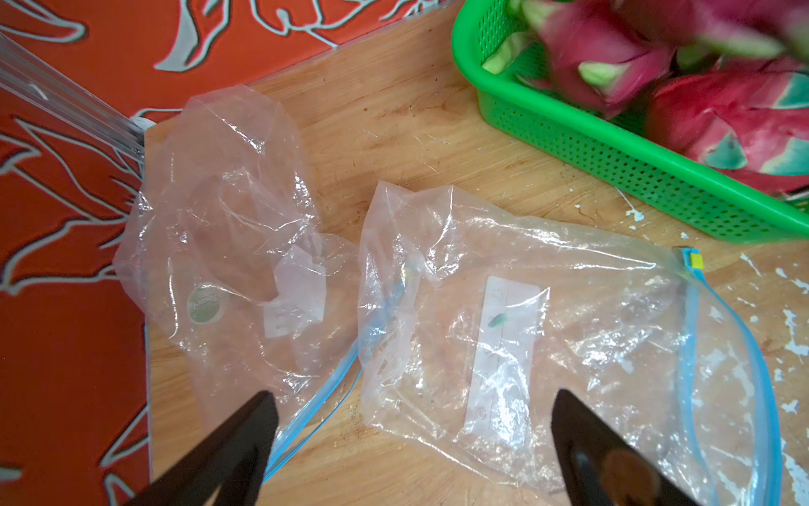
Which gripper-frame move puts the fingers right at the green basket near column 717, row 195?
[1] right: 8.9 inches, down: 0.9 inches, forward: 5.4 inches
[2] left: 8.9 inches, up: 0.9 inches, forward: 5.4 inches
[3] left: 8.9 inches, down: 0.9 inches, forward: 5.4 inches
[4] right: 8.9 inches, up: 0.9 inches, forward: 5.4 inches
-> [4] right: 8.9 inches, up: 0.9 inches, forward: 5.4 inches
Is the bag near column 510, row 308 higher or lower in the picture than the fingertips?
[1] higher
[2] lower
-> [1] higher
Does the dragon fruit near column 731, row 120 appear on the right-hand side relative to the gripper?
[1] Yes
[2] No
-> [1] Yes
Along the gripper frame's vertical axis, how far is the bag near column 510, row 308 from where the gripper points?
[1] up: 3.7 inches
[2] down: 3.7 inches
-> [2] down: 3.7 inches
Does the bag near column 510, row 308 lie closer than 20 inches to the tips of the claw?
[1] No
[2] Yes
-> [2] Yes
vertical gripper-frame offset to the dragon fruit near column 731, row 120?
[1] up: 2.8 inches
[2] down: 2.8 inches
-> [1] up: 2.8 inches
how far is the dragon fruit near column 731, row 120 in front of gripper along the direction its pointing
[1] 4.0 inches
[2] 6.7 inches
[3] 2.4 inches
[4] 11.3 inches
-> [2] 6.7 inches
